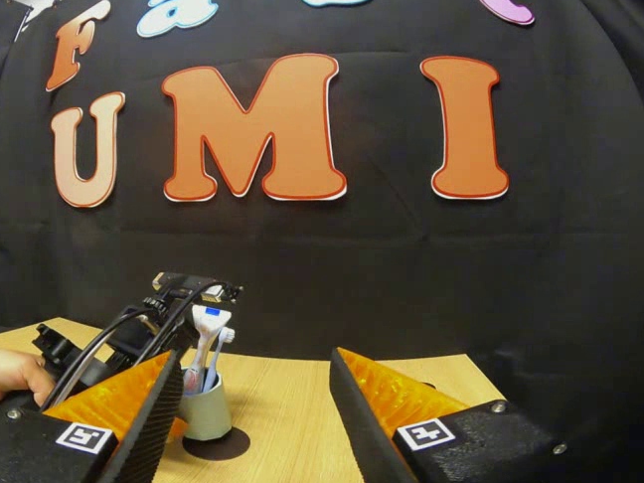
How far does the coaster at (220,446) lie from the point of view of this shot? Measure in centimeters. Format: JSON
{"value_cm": 31.2}

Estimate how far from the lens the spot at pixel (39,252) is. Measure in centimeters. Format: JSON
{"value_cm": 60.7}

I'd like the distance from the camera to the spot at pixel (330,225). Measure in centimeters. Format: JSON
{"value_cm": 53.9}

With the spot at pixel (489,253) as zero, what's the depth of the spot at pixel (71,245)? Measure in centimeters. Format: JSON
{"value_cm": 8.5}

